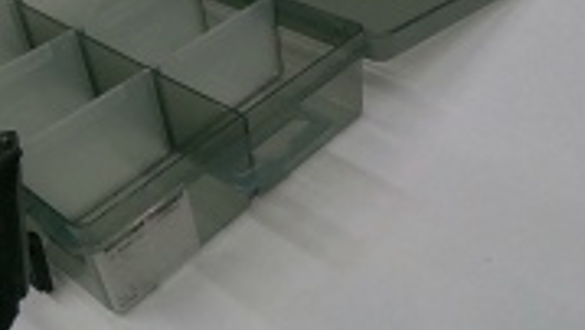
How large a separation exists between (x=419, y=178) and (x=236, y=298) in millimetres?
80

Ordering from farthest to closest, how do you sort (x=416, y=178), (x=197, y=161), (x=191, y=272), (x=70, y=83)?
(x=70, y=83)
(x=416, y=178)
(x=191, y=272)
(x=197, y=161)

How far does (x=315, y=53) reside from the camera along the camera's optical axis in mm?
288

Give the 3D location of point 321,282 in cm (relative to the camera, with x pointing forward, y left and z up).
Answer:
(22.8, -0.9, -3.7)

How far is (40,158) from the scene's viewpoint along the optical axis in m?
0.23

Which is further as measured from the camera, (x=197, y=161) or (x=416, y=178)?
(x=416, y=178)

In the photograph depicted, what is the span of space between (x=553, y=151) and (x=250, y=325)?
0.13 metres

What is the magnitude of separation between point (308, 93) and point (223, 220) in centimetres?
5.3

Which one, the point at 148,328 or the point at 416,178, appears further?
the point at 416,178

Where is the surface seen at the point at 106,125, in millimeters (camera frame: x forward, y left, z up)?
(250, 65, 14)

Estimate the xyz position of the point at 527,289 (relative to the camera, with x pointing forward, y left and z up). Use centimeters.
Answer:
(21.8, -7.1, -3.7)

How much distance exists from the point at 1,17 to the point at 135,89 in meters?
0.10

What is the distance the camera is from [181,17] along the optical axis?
320mm

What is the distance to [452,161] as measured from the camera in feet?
0.86

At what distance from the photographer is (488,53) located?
31.1 centimetres

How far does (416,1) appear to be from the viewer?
1.126ft

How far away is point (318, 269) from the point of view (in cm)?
23.3

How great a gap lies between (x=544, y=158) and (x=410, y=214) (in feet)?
0.18

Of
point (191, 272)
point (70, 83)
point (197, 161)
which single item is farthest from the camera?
point (70, 83)

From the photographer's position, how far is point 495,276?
22.3 centimetres

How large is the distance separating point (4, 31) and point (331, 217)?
0.17 metres

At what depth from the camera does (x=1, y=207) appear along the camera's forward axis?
0.08m

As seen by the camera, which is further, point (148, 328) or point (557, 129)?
point (557, 129)
